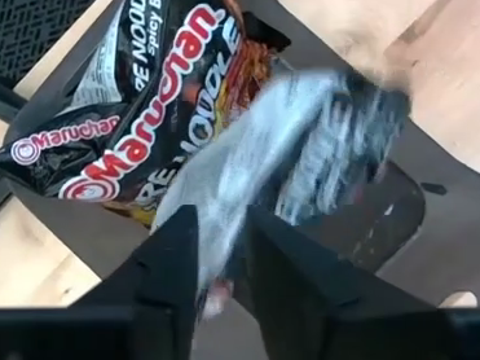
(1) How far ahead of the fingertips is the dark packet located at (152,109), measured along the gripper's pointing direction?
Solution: about 49 millimeters
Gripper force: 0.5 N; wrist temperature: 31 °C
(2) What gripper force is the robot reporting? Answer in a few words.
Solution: 0.5 N
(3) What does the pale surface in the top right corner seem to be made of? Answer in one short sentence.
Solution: It seems to be made of wood.
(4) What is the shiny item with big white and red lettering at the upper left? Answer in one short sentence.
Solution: It is a packet of Maruchan noodles.
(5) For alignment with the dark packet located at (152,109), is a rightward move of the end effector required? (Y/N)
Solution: N
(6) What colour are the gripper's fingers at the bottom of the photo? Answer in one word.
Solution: Black
